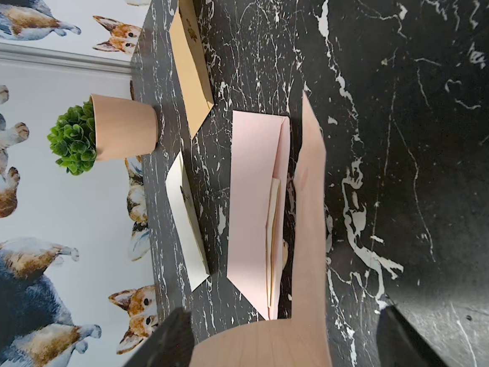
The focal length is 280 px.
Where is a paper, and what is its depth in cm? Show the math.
Pixel: (186, 217)
Endpoints: (172, 164), (200, 283)
Size in the image = √((200 - 172)² + (283 - 164)²) = 122 px
True size ≈ 21.5 cm
Depth = focal length × true size / size in the image = 280 × 21.5 / 122 = 49.3 cm
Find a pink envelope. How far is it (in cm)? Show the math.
Pixel: (261, 138)
Endpoints: (251, 303), (262, 113)
Size in the image = √((262 - 251)² + (303 - 113)²) = 190 px
True size ≈ 22.0 cm
Depth = focal length × true size / size in the image = 280 × 22.0 / 190 = 32.4 cm
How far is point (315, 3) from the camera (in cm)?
24.4
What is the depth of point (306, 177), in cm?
26.3
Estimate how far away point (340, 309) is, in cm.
24.0
